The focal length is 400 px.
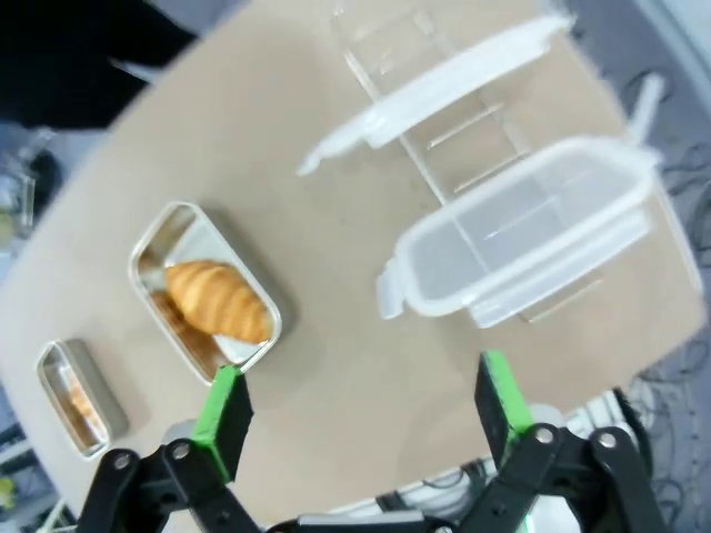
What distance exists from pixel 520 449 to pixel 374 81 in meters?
0.378

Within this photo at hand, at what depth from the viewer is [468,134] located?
0.364 m

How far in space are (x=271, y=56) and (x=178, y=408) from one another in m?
0.460

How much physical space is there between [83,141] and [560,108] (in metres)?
2.008

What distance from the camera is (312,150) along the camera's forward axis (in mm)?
403

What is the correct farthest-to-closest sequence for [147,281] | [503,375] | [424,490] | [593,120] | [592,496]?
1. [424,490]
2. [147,281]
3. [593,120]
4. [503,375]
5. [592,496]

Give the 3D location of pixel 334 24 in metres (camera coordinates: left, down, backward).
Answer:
(0.022, -0.271, -0.380)

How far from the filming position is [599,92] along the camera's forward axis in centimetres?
32.3

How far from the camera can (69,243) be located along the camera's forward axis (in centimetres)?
51.7

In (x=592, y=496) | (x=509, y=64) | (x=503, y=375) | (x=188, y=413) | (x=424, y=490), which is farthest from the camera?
(x=424, y=490)

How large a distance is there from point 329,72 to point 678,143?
1345 millimetres

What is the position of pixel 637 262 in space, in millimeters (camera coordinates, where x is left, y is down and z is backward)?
(-280, -13, -335)

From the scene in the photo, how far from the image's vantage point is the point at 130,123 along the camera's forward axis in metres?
0.460

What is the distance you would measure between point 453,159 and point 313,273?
0.183 m

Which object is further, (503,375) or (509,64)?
(509,64)

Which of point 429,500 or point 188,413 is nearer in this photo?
point 188,413

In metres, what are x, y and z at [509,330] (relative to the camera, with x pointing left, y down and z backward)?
(-0.151, 0.054, -0.376)

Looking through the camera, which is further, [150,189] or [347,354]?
[150,189]

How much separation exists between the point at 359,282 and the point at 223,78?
0.286m

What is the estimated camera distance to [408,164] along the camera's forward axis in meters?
0.382

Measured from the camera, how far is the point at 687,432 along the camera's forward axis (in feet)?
3.634

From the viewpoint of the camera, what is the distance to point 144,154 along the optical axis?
459 millimetres

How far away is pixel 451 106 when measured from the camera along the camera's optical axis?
36.5 centimetres
